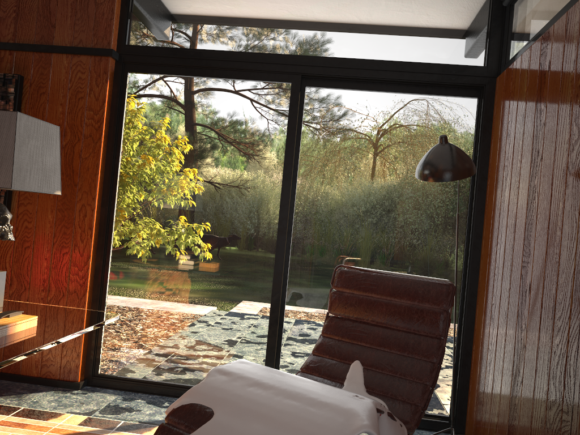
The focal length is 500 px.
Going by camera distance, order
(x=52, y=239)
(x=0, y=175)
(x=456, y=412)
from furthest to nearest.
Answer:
1. (x=52, y=239)
2. (x=456, y=412)
3. (x=0, y=175)

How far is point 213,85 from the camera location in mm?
2938

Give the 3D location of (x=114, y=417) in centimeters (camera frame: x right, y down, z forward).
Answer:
(-89, 102, 255)

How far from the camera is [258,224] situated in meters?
2.89

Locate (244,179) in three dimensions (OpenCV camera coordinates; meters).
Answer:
(-0.26, -0.22, 2.91)

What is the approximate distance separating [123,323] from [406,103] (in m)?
2.09

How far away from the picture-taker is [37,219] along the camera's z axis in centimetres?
294

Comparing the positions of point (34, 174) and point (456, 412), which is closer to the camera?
point (34, 174)

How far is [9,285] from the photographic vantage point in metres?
2.95

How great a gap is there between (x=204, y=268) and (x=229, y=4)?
155cm

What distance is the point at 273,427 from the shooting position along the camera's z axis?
1.44m

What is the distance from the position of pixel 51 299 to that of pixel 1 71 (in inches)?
54.5

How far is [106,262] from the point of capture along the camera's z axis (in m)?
2.97

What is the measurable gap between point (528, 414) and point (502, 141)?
131 cm

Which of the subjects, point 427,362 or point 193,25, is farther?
point 193,25

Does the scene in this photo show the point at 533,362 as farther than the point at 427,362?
No

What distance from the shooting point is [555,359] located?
174 cm

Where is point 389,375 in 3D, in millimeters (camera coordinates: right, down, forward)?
(413, 655, 2077)

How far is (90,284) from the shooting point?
9.63 ft

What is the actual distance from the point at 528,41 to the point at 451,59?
0.46 metres

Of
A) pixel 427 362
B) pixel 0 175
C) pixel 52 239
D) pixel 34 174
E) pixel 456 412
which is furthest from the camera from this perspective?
pixel 52 239

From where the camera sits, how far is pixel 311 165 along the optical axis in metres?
2.92

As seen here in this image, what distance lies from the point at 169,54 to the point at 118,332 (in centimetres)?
167
